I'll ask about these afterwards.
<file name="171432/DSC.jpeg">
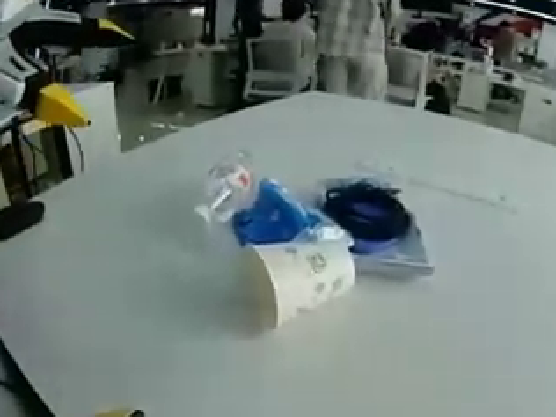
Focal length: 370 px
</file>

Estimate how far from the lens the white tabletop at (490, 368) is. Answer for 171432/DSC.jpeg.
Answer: Somewhere near 0.24 m.
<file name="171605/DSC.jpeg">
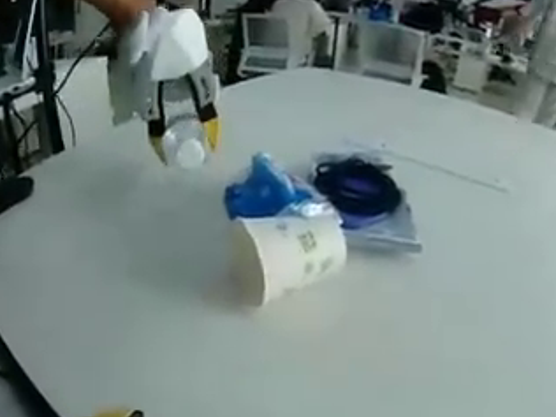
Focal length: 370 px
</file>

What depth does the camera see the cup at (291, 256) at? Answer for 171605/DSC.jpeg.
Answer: It's roughly 0.29 m from the lens.
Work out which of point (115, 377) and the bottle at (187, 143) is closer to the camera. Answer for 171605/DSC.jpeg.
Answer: Point (115, 377) is nearer the lens.
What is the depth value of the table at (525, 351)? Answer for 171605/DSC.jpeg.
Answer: Maybe 0.24 m.
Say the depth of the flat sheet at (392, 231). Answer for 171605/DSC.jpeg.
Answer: I'd estimate 0.38 m.
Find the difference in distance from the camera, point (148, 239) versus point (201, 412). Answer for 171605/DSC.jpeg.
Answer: Just about 0.17 m.
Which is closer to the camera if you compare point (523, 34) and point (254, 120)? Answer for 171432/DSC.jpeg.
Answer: Point (254, 120) is nearer the lens.
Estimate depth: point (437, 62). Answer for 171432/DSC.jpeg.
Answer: Looks like 2.80 m.
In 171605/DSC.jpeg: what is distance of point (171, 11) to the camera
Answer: It's about 0.32 m away.
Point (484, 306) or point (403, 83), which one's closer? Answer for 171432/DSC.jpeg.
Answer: That's point (484, 306).
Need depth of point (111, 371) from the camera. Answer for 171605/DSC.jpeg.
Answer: Roughly 0.25 m.
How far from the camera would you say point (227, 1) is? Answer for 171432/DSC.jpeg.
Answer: Looks like 5.41 m.
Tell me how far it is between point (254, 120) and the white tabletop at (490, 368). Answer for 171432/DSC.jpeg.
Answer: Estimated: 0.80 m.
